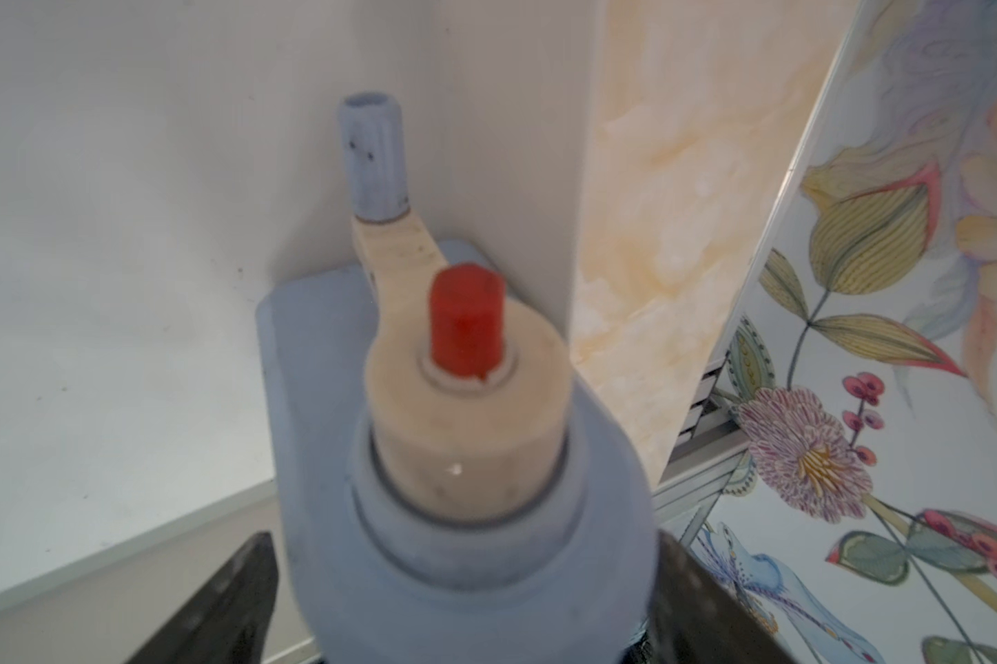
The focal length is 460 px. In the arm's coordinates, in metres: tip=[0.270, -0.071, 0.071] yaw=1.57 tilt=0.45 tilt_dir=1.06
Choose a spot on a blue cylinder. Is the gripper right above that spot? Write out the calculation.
Blue cylinder: pixel (366, 111)
Going straight down, the gripper lands at: (386, 360)
Gap right in the picture ≈ -0.001 m
Gap up in the picture ≈ 0.074 m
Picture right, in the arm's axes = (cos(yaw), sin(yaw)) = (cos(1.57), sin(1.57)) = (0.001, 1.000)
Picture up, in the arm's axes = (-sin(yaw), cos(yaw)) = (-1.000, 0.001)
Move = gap right · picture right + gap up · picture up = -0.001 · (0.001, 1.000) + 0.074 · (-1.000, 0.001) = (-0.074, -0.001) m
New position = tip + move = (0.270, -0.071) + (-0.074, -0.001) = (0.196, -0.072) m
Distance to move = √((-0.074)² + (-0.001)²) = 0.074 m
Lined up (within 0.02 m)? 0.074 ≥ 0.02, so no
